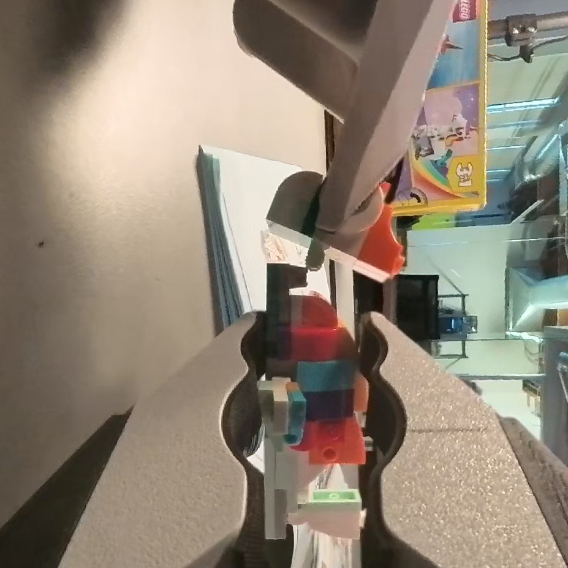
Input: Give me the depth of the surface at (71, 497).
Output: 0.076 m
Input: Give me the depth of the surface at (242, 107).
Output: 0.243 m
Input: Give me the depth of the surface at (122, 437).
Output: 0.088 m
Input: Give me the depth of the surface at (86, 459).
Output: 0.084 m
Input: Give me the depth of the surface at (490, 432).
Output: 0.085 m
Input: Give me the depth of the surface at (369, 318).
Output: 0.127 m
